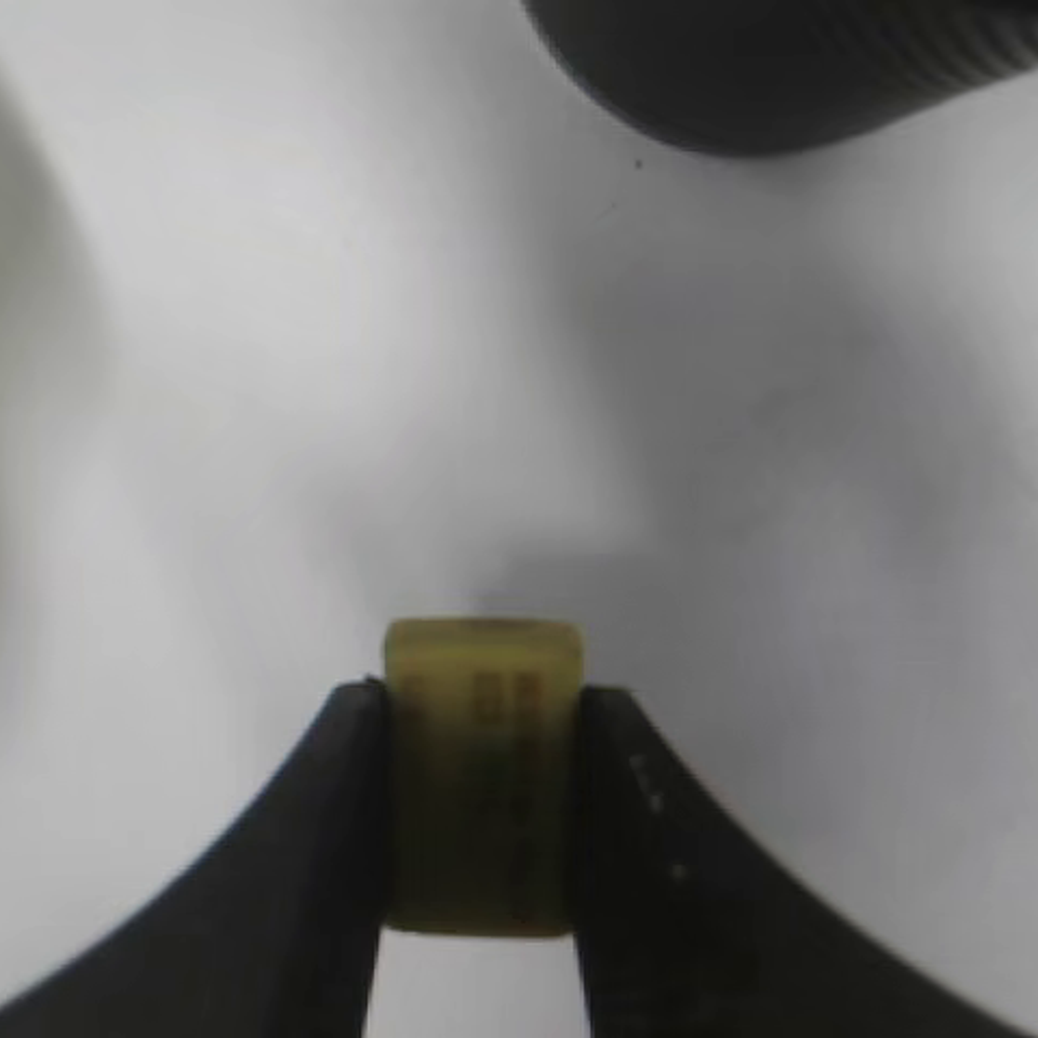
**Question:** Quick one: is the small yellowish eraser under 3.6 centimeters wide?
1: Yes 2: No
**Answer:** 1

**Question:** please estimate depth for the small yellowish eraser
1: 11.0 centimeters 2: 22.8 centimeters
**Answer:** 1

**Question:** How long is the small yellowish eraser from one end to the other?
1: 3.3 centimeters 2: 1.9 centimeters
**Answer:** 1

